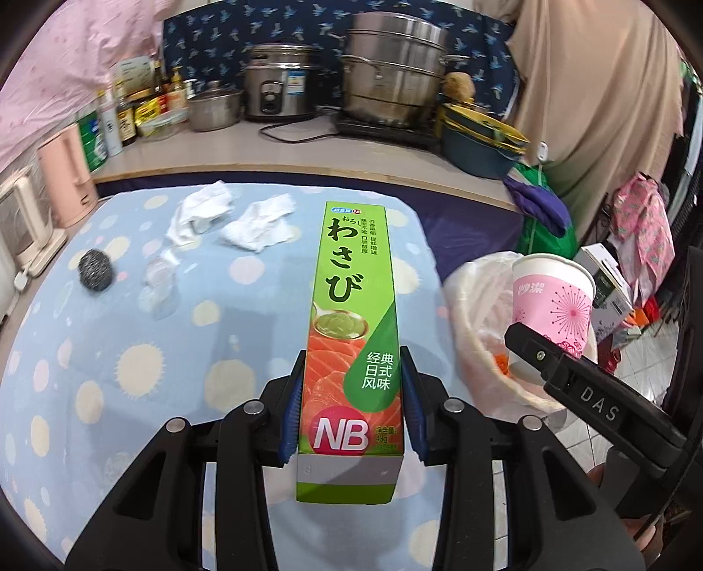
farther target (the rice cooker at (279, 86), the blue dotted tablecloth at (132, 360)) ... the rice cooker
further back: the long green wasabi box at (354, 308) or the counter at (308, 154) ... the counter
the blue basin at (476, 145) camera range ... 0.51 m
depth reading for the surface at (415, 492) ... 0.18 m
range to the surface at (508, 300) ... 0.42 m
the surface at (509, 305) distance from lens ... 0.42 m
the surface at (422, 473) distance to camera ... 0.19 m
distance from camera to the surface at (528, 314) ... 0.15 m
